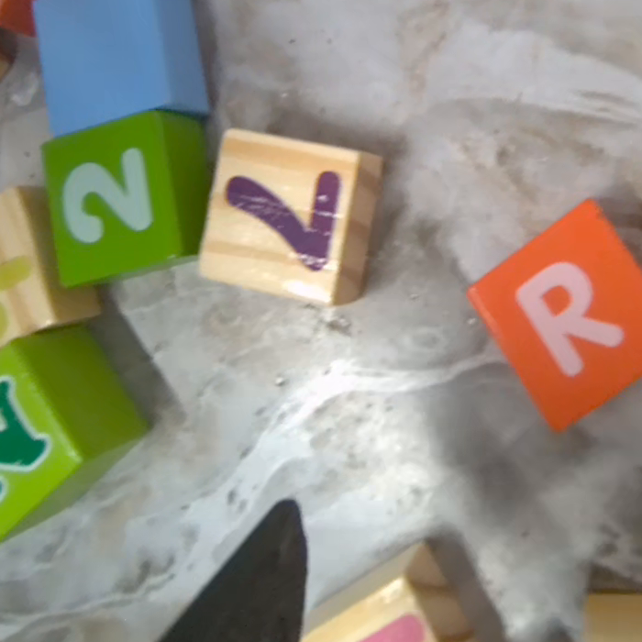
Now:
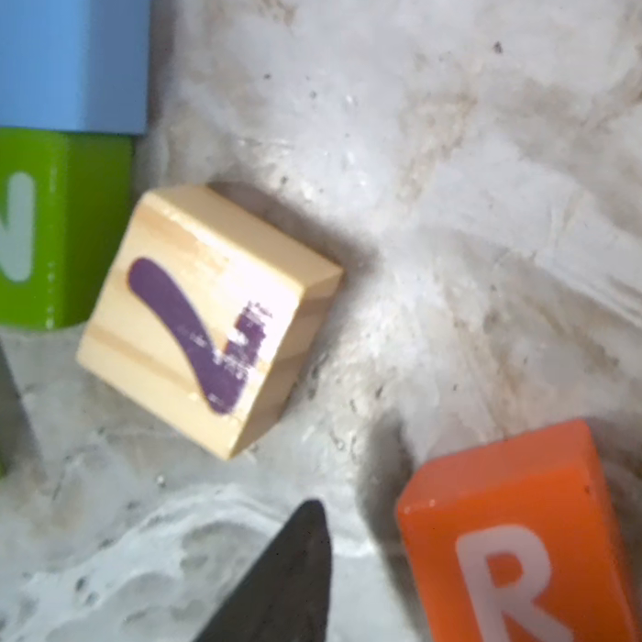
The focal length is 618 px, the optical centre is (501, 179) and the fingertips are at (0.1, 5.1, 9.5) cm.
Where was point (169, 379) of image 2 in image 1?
[272, 260]
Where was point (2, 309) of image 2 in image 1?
[134, 260]
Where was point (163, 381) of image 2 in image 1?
[268, 262]
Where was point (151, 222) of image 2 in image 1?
[235, 149]
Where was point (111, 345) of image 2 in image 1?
[223, 251]
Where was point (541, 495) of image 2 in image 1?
[570, 239]
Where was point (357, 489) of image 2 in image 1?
[432, 325]
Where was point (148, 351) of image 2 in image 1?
[252, 244]
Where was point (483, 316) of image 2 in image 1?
[495, 155]
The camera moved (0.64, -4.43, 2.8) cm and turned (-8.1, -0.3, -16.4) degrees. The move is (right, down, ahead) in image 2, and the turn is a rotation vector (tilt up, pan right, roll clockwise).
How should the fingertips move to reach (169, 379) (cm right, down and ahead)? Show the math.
In image 1: (272, 260)
Lens distortion: small
Corrected for the turn = (272, 260) rotated by (8.1, 0.3, 16.4) degrees = (275, 106)
Disparity in y = 106 − 379 = -273 px
Pixels from centre = 106 − 179 = -73 px
Depth = (focal length × move down − pixels from centre × move ahead) ÷ disparity = (618 × (-4.43) − (-73) × 2.8) ÷ (-273) = (-2737.74 − (-204.4)) ÷ (-273) = -2533.34 ÷ (-273) = 9.3 cm
Right of the camera ≈ -5.0 cm
Down from the camera ≈ 2.8 cm
From the fingertips = (right, down, depth) − fingertips = (-5.0, 2.8, 9.3) − (0.1, 5.1, 9.5) = (-5.1, -2.3, -0.2) cm
Between the fingers? no
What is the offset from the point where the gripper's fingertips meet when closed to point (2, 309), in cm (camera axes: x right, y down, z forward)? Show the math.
In image 1: (134, 260)
Lens distortion: small
Corrected for the turn = (134, 260) rotated by (8.1, 0.3, 16.4) degrees = (142, 67)
Disparity in y = 67 − 309 = -242 px
Pixels from centre = 67 − 179 = -112 px
Depth = (focal length × move down − pixels from centre × move ahead) ÷ disparity = (618 × (-4.43) − (-112) × 2.8) ÷ (-242) = (-2737.74 − (-313.6)) ÷ (-242) = -2424.14 ÷ (-242) = 10.0 cm
Right of the camera = (x − centre x) × depth ÷ focal length = (2 − 501) × 10.0 ÷ 618 = -8.1 cm
Down from the camera = (y − centre y) × depth ÷ focal length = (309 − 179) × 10.0 ÷ 618 = 2.1 cm
From the fingertips = (right, down, depth) − fingertips = (-8.1, 2.1, 10.0) − (0.1, 5.1, 9.5) = (-8.2, -3.0, 0.5) cm
Between the fingers? no
